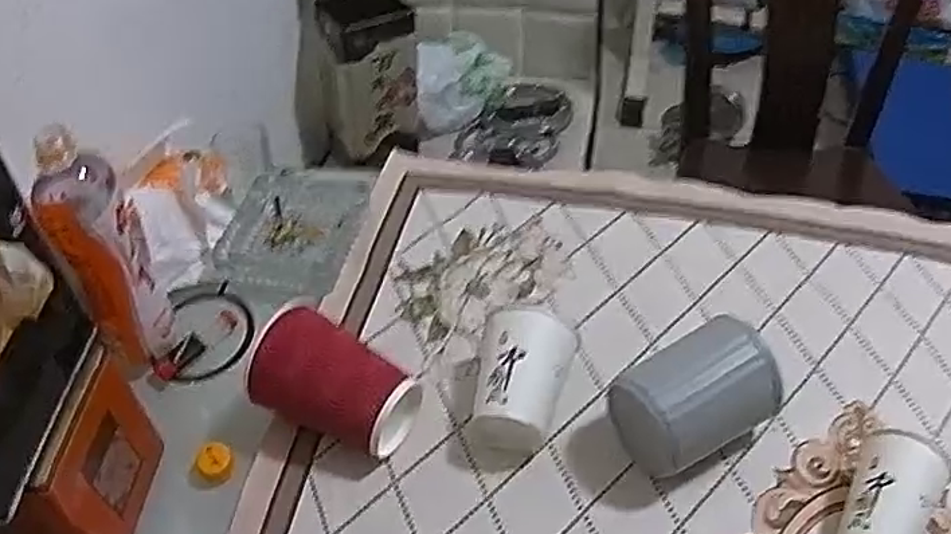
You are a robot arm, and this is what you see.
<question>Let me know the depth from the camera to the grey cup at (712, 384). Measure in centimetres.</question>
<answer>54.3 cm.</answer>
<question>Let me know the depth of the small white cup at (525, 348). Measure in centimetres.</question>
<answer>58.1 cm.</answer>
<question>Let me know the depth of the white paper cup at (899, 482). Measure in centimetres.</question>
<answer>50.7 cm.</answer>
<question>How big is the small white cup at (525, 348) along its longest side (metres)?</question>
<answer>0.103 m.</answer>
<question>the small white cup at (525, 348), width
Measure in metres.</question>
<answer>0.058 m.</answer>
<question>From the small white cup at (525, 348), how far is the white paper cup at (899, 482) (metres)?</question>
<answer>0.275 m.</answer>
